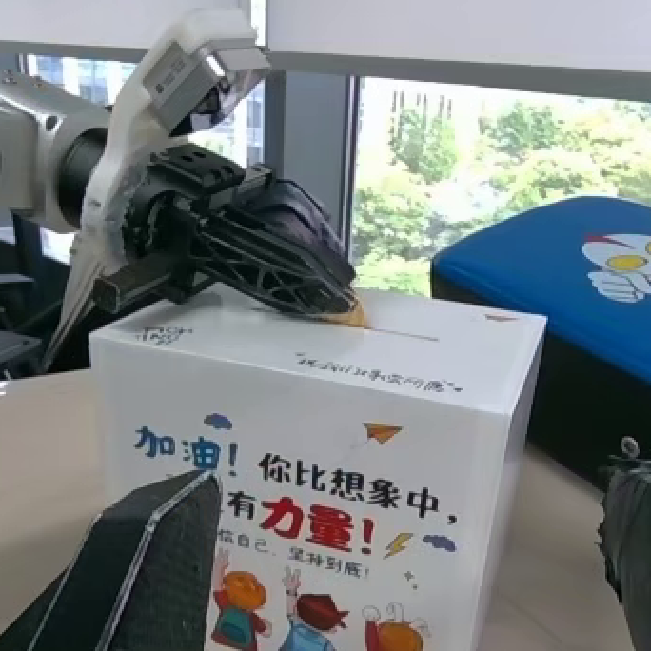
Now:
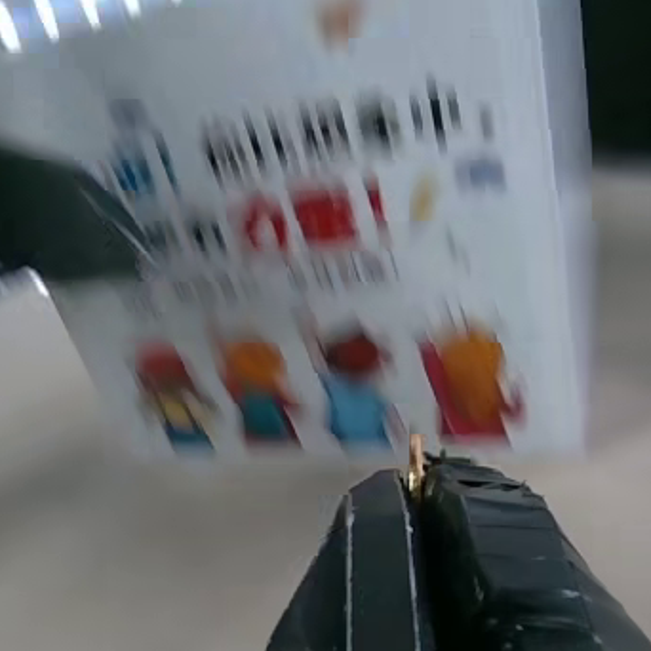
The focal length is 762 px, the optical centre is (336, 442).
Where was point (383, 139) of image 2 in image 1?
[384, 505]
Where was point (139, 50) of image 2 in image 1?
[242, 391]
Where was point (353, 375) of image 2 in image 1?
[313, 624]
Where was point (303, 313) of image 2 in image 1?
[292, 575]
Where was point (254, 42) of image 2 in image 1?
[321, 420]
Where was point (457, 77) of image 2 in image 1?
[442, 491]
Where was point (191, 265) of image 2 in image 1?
[223, 518]
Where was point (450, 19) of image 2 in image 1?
[447, 462]
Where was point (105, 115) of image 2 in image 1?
[200, 412]
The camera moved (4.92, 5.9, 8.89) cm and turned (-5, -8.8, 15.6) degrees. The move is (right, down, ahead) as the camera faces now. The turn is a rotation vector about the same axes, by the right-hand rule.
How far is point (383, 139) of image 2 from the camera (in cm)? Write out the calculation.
In image 1: (384, 505)
Lens distortion: small
Corrected for the turn = (384, 505) rotated by (5, 8.8, -15.6) degrees = (508, 408)
Disparity in y = 408 - 139 = 269 px
Pixels from centre = 408 - 442 = -34 px
Depth = (focal length * move down - pixels from centre * move ahead) / disparity = (762 * 5.9 - (-34) * 8.89) / 269 = (4495.8 - (-302.26)) / 269 = 4798.06 / 269 = 17.8 cm
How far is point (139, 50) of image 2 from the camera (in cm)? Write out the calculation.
In image 1: (242, 391)
Lens distortion: too large to triangulate
Depth by eye ~ 18.6 cm
